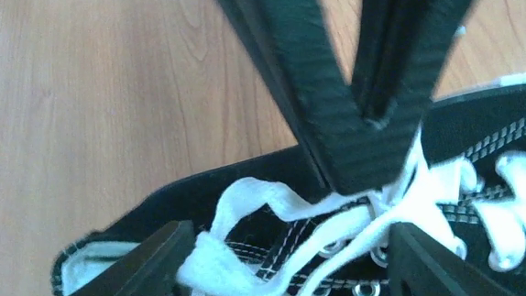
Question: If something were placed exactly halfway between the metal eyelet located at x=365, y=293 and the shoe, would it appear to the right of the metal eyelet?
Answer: yes

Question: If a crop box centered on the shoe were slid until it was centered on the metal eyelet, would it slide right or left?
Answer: left

